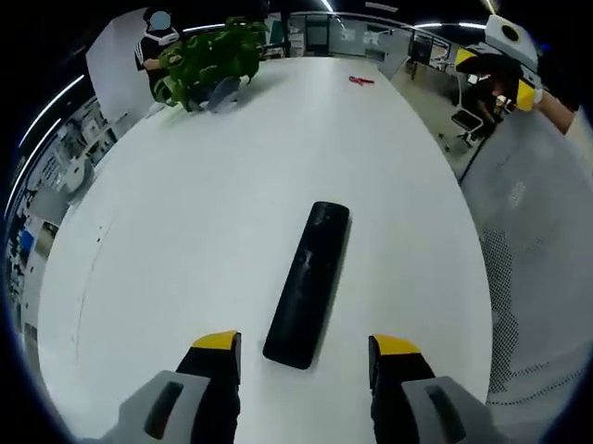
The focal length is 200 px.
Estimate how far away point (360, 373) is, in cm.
13.2
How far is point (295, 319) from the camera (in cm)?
14.6
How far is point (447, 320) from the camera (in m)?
0.15
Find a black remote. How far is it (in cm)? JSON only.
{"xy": [297, 324], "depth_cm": 14.4}
